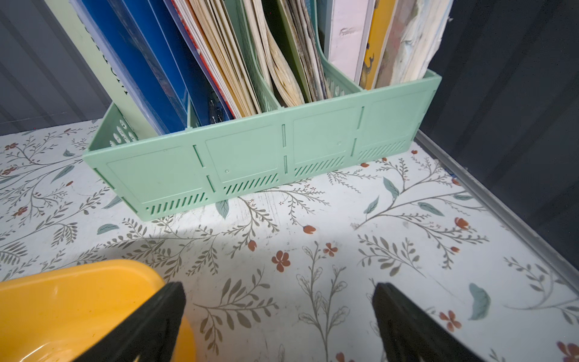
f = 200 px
Tell me how far it is between the surface at (x=285, y=17) and the surface at (x=418, y=273). (Unit: centimetres)
23.8
Tell me if the surface at (x=418, y=273) is nearer to the camera than 34 centimetres.
Yes.
What distance is the surface at (x=476, y=328) from the camera at? (Unit: centimetres)
14.6
is the camera less than 24 centimetres away from the surface at (x=137, y=102)
Yes.
The surface at (x=476, y=328) from the surface at (x=168, y=269), distance? (Unit: centimetres)
24.9
